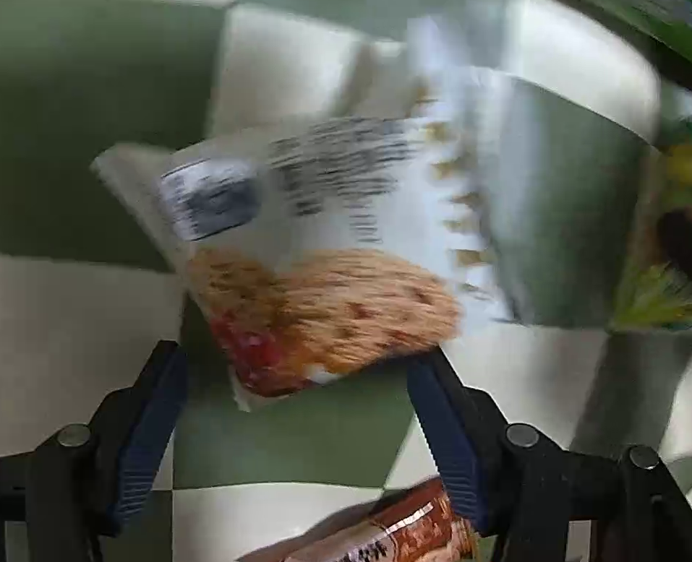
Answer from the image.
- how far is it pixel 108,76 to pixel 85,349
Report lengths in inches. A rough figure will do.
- Around 3 in.
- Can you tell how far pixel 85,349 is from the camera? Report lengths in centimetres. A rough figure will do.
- That's 10 cm.
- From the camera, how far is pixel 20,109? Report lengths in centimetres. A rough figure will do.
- Roughly 8 cm.
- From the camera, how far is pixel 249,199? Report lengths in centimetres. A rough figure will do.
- Approximately 9 cm.
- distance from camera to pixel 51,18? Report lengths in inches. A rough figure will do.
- The depth is 3 in.
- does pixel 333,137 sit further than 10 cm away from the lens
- no
